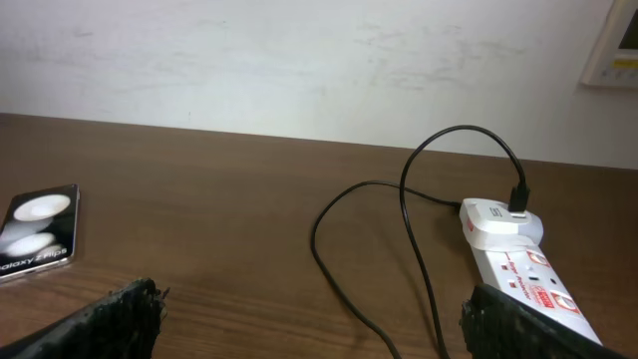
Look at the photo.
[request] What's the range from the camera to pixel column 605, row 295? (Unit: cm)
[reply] around 32.0 centimeters
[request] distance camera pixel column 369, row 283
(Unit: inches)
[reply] around 12.7 inches
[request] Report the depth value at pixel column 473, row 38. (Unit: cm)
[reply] around 51.5 centimeters
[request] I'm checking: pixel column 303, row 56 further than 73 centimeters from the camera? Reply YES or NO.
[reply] NO
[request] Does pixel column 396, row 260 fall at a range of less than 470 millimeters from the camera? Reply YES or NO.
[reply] YES
